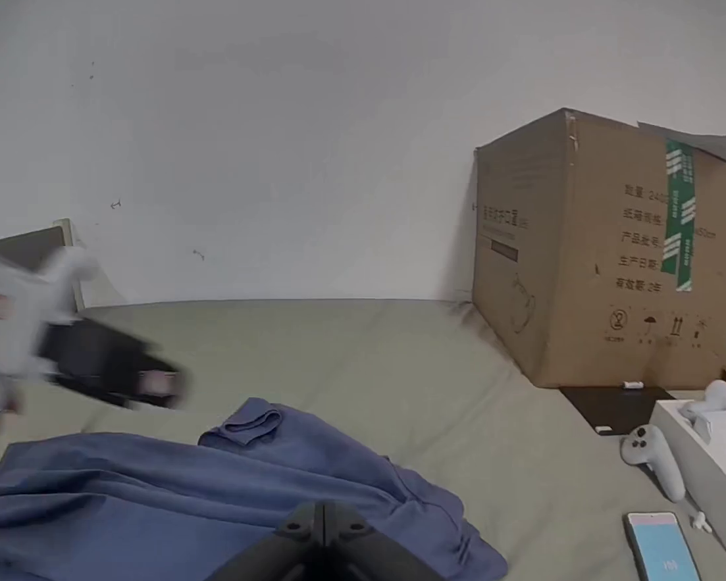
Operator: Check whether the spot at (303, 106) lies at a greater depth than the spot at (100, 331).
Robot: Yes.
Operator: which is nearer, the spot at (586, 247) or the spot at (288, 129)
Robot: spot at (586, 247)
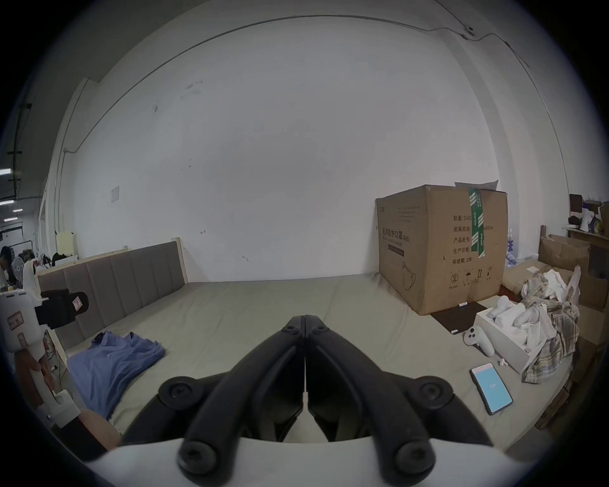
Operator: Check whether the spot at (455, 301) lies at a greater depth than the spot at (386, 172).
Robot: No.
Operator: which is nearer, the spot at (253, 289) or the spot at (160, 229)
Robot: spot at (253, 289)
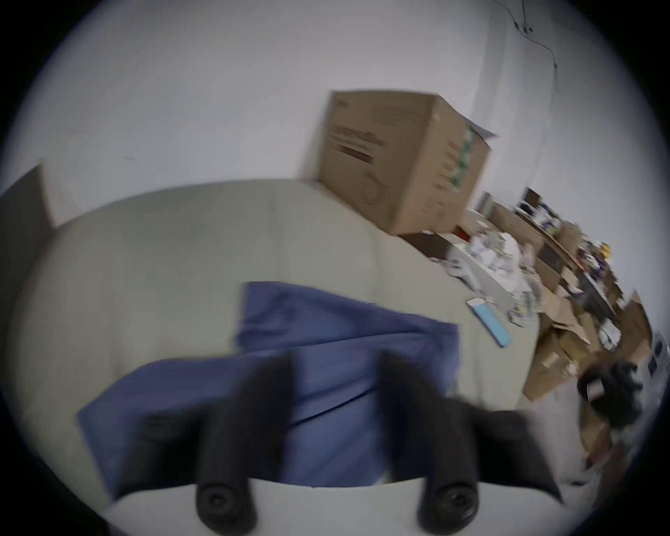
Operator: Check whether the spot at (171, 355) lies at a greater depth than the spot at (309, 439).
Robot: Yes.
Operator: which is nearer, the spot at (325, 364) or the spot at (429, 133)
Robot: spot at (325, 364)
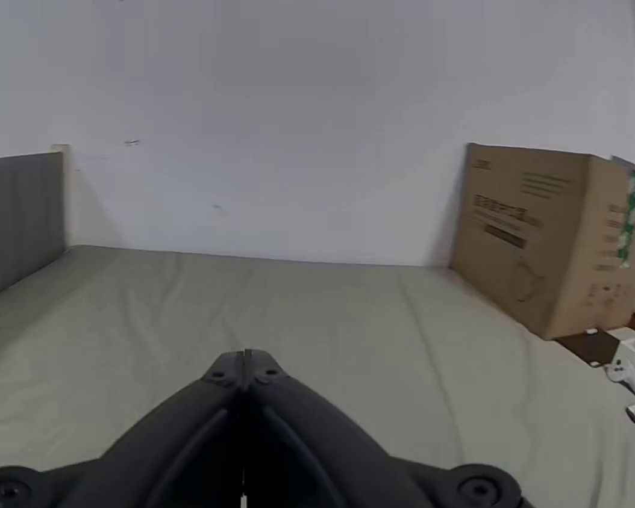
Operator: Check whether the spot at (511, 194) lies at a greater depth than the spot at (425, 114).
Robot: No.
